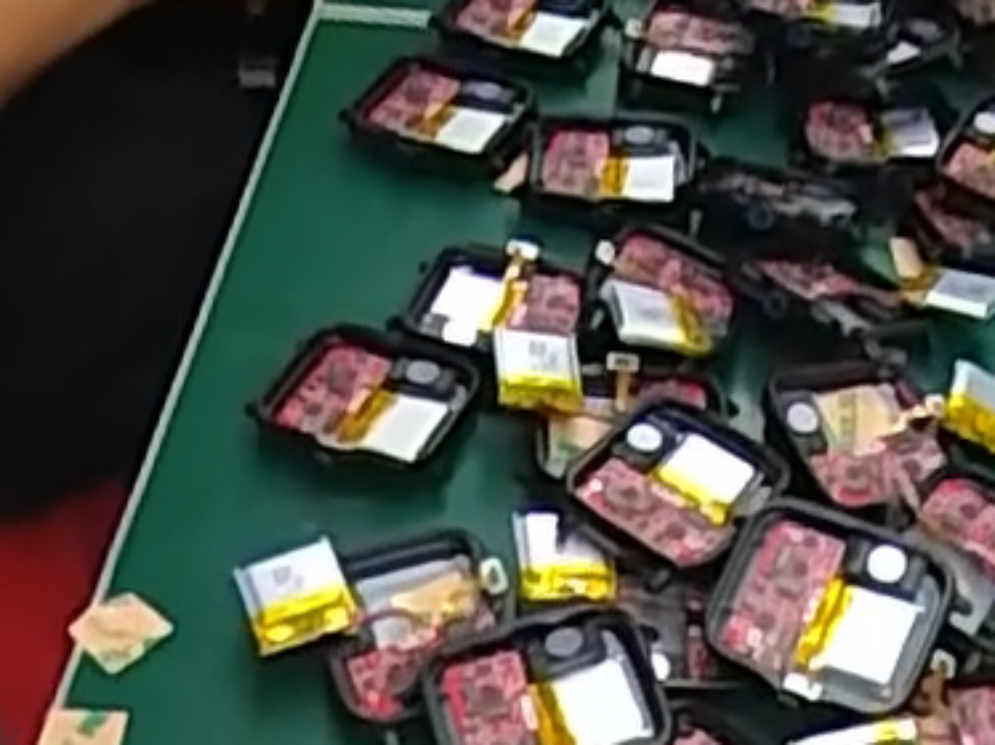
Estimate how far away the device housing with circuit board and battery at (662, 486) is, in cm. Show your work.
Edges: (601, 438), (730, 548)
Actual size: about 3.5 cm
Size in pixels = sqrt((730 - 601)^2 + (548 - 438)^2) = 170 px
Focal length: about 1710 px
Depth = focal length * actual size / size in pixels = 1710 * 3.5 / 170 = 35.2 cm
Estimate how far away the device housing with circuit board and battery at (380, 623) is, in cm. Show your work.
Edges: (234, 581), (510, 581)
Actual size: about 5.4 cm
Size in pixels = 510 - 234 = 276 px
Depth = focal length * actual size / size in pixels = 1710 * 5.4 / 276 = 33.5 cm
